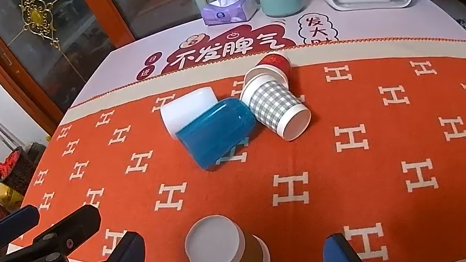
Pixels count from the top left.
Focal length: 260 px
What's your best estimate of how long the blue plastic tumbler at (221, 128) is?
(A) 16 in
(B) 4 in
(C) 2 in
(D) 8 in
=> B
Test: the blue plastic tumbler at (221, 128) width greater than 2 in?
(A) No
(B) Yes
=> B
Estimate the camera's range to the white cup at (185, 108).
(A) 28 in
(B) 16 in
=> B
What's the camera's distance to the blue plastic tumbler at (221, 128)?
(A) 3 in
(B) 14 in
(C) 5 in
(D) 8 in
=> B
Where along the depth axis is the orange H-patterned cloth, counting from the camera?
(A) 21 in
(B) 12 in
(C) 39 in
=> B
